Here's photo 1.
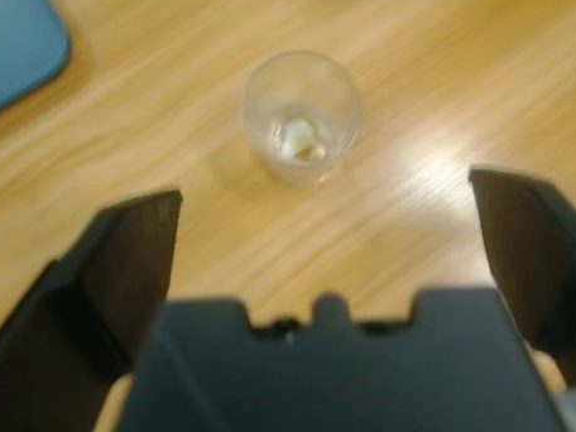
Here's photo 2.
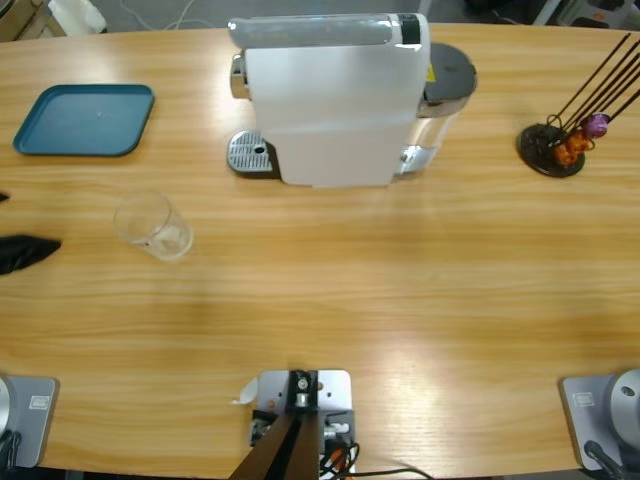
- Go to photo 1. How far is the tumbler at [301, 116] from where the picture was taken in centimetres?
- 30.3 cm.
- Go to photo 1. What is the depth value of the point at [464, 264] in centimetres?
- 29.2 cm.
